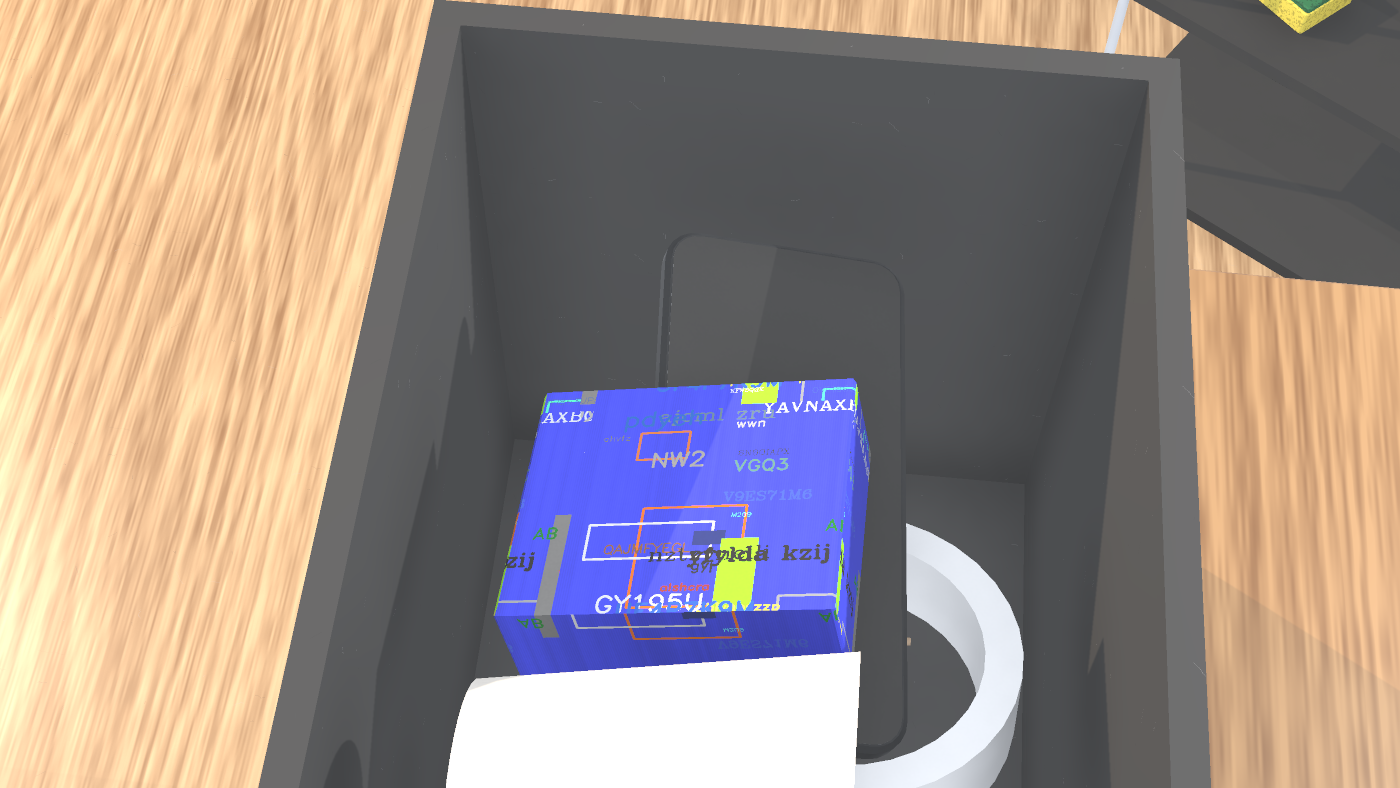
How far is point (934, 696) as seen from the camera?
2.181ft

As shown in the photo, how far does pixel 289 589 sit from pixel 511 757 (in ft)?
4.01

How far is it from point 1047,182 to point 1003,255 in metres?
0.04

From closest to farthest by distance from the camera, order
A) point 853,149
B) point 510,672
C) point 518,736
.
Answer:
point 518,736, point 853,149, point 510,672

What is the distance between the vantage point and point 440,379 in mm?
549

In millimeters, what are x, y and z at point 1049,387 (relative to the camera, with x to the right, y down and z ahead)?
(115, -2, 654)

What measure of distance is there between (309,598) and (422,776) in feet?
0.49

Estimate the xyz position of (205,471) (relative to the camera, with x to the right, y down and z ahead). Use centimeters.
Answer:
(-41.5, 6.5, 167.1)

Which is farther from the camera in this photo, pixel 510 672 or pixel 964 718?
pixel 510 672

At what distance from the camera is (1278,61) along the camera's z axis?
162.7 centimetres

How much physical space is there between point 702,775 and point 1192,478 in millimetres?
135

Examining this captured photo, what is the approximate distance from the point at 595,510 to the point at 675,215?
0.407 feet

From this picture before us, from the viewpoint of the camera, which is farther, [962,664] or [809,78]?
[962,664]

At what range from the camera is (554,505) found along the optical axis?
1.664 feet

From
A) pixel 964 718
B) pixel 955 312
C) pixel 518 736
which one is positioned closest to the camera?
pixel 518 736

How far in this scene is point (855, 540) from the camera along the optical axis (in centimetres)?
50.3

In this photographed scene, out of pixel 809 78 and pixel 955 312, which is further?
pixel 955 312

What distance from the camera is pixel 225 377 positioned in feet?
5.64

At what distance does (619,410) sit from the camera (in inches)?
20.71

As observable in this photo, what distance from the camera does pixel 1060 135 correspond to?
546 millimetres

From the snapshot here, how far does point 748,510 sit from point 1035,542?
7.91 inches

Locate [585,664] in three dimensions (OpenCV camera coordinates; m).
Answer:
(-0.029, 0.068, 0.497)

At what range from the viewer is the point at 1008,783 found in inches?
25.55
